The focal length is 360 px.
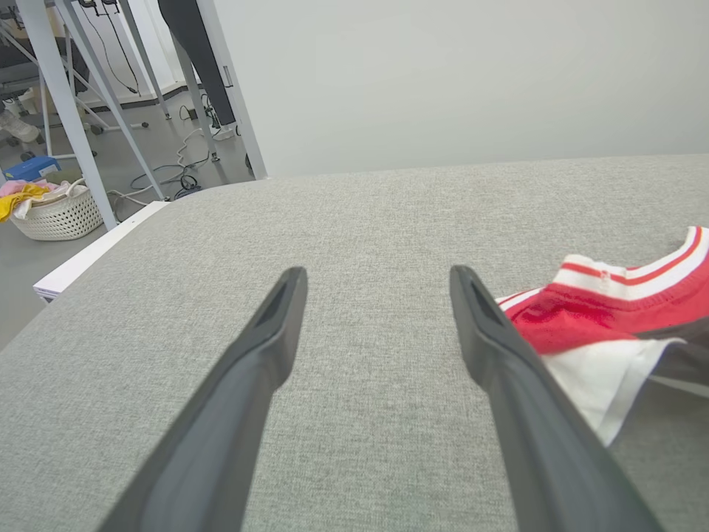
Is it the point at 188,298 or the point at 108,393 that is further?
the point at 188,298

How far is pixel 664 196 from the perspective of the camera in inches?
11.26

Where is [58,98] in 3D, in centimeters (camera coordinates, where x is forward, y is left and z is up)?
(84.5, 71.8, 40.6)

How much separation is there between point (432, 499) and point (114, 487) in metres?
0.158

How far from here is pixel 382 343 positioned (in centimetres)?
21.6

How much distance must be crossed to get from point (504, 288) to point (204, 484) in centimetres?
21.4

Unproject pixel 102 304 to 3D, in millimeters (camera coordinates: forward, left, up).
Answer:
(300, 210, -32)

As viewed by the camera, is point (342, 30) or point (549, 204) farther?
point (342, 30)

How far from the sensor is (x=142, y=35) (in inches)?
94.57

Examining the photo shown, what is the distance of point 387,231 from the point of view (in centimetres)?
30.2

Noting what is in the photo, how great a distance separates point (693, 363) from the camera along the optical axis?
0.436 feet

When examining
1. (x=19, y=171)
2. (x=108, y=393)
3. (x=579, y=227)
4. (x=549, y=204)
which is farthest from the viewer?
(x=19, y=171)

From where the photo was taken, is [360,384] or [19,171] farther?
[19,171]

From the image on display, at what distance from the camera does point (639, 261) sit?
23.0 centimetres

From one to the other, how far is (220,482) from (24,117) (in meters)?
2.924

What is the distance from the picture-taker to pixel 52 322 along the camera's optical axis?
30.0cm

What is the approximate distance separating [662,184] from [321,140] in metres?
0.519

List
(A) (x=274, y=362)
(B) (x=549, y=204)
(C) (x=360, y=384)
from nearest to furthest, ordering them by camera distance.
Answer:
(A) (x=274, y=362)
(C) (x=360, y=384)
(B) (x=549, y=204)

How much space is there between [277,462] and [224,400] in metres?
0.134

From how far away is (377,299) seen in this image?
0.242 metres

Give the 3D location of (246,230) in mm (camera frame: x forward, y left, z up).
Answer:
(345, 103, 34)

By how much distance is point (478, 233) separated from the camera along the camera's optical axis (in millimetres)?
279

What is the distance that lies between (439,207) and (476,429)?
0.201 metres
